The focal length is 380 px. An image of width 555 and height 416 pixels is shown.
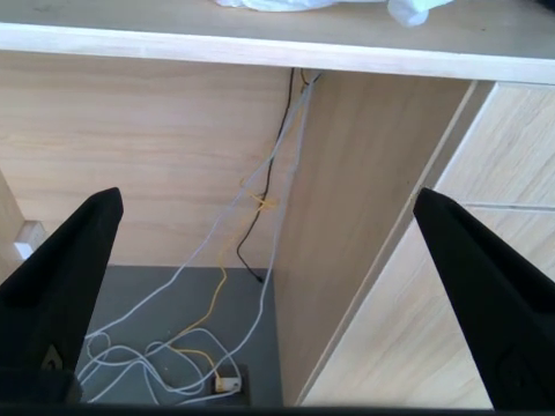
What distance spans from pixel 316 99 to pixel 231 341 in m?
0.711

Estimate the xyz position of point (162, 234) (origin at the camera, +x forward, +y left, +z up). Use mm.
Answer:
(1133, 339, -80)

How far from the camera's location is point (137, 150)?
0.922 metres

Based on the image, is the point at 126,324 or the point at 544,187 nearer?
the point at 544,187

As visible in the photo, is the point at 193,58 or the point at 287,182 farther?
the point at 287,182

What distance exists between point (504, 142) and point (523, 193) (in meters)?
0.073

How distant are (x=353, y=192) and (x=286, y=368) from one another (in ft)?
2.026

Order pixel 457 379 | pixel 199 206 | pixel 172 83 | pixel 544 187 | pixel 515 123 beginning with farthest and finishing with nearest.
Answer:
pixel 199 206 > pixel 172 83 > pixel 457 379 > pixel 544 187 > pixel 515 123

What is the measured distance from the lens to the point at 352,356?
63.7 centimetres

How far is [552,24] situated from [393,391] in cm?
66.3

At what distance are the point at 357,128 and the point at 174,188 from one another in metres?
0.589

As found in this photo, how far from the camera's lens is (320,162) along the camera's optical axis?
0.751 m

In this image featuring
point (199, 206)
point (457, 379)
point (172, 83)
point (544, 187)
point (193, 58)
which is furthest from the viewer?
point (199, 206)

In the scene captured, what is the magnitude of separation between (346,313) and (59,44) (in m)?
0.488

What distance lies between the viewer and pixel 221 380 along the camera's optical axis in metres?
1.039

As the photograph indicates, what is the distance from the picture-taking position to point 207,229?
113.2cm

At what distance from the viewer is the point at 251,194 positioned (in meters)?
1.046

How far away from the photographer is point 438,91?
1.199 feet

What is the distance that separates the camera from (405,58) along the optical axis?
9.99 inches

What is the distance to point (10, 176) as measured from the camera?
0.946 meters

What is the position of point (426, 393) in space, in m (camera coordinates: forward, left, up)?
(0.782, -0.292, -0.366)

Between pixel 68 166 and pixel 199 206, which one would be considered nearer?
pixel 68 166

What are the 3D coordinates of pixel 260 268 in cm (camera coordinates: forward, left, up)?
(126.0, 5.1, -20.1)
